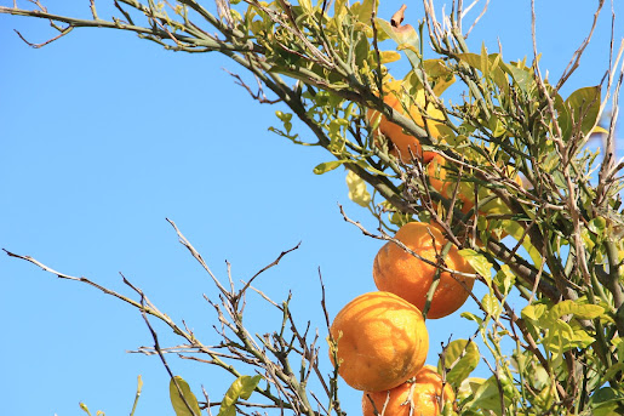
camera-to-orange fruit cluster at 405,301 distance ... 35.1 inches
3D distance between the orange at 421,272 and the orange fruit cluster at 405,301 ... 1.2 inches
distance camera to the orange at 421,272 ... 35.7 inches
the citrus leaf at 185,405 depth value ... 31.3 inches
